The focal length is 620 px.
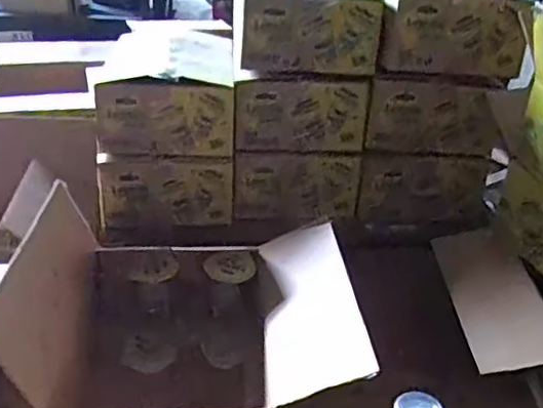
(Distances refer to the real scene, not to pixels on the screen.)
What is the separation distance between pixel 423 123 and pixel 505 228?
0.24 m

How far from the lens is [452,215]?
116.8 centimetres

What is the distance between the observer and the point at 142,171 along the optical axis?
1106mm

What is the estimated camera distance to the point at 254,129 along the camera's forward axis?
3.668ft

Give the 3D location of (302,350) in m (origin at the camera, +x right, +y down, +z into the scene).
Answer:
(0.036, 0.170, 0.724)

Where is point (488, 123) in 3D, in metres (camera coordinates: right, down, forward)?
(0.382, -0.142, 1.093)

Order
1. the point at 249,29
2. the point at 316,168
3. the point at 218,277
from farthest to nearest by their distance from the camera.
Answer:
the point at 316,168, the point at 249,29, the point at 218,277

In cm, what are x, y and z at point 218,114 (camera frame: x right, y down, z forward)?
(-9.3, -15.6, 107.2)

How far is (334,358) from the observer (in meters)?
0.69

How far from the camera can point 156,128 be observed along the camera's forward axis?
3.554 ft

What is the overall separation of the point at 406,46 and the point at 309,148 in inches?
9.73

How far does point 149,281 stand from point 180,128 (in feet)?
1.00

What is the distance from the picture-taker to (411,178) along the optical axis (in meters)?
1.16

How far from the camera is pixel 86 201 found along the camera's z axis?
1105mm

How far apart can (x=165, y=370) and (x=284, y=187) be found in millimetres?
422

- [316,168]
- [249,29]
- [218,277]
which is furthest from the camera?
[316,168]

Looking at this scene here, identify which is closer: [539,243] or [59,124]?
[539,243]

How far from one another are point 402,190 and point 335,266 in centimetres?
39.2

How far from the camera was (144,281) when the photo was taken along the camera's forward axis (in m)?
0.90

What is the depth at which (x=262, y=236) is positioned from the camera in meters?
1.20

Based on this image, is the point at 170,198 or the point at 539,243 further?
the point at 170,198

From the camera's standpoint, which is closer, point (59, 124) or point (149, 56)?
point (59, 124)

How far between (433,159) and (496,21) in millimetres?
262
